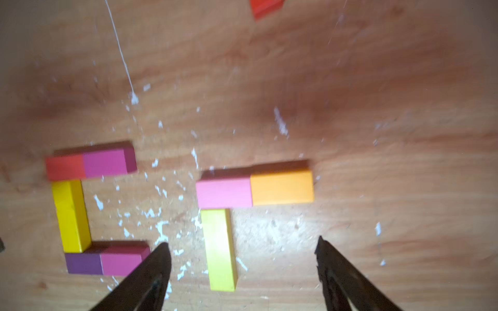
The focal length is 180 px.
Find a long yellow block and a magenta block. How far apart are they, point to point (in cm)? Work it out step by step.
Long yellow block: at (284, 187), depth ≈ 17.4 cm
Magenta block: at (113, 162), depth ≈ 20.7 cm
Difference across the image ≈ 19.6 cm
Depth difference = 20.7 - 17.4 = 3.3 cm
Distance = √(difference across the image² + depth difference²) = √(19.6² + 3.3²) = 19.9 cm
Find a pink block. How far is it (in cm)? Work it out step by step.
Position in the image: (223, 192)
Edges: (197, 195), (251, 191)
Size in the image = √((251 - 197)² + (195 - 191)²) = 54 px
Real size ≈ 5.9 cm
Depth = focal length × real size / size in the image = 180 × 5.9 / 54 = 19.7 cm
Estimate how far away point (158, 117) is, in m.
0.21
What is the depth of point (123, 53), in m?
0.21
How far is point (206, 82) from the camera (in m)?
0.20
